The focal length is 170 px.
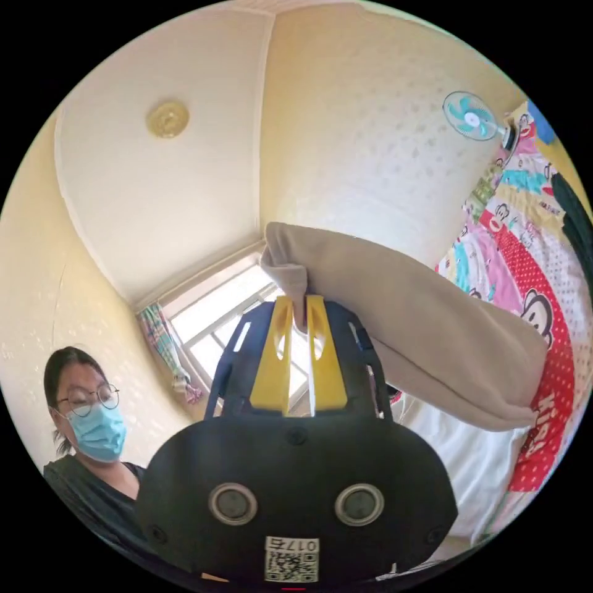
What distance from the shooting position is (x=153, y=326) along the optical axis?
1.976 meters

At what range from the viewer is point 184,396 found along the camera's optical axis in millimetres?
1763

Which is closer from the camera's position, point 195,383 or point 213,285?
point 195,383

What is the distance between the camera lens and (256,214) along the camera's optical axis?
10.296 feet

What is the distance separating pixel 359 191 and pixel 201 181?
2.165 meters

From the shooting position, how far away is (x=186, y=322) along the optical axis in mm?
2630

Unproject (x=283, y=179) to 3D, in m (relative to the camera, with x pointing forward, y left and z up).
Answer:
(2.358, 0.214, 1.970)

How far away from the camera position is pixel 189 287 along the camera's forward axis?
2650mm

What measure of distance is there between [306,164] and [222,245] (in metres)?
2.049

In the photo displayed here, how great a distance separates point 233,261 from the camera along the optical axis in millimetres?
3144

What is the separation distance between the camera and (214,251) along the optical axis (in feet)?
9.634

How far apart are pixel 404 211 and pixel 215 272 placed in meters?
3.036

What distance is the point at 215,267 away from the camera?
2968 millimetres

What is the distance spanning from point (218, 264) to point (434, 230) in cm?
333.6

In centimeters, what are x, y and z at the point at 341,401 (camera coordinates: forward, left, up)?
(5.9, -1.7, -3.8)

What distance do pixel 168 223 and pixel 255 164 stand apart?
5.673 feet

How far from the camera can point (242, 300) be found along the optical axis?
3.069 metres

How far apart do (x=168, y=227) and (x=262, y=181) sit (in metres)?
1.802

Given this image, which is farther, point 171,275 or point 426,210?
point 171,275

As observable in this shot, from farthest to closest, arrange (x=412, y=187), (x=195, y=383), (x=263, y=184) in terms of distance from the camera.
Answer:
1. (x=263, y=184)
2. (x=195, y=383)
3. (x=412, y=187)

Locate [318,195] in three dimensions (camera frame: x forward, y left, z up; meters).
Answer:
(2.156, -0.307, 1.508)

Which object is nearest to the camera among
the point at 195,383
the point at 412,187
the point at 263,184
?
the point at 412,187

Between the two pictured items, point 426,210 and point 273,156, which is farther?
point 273,156
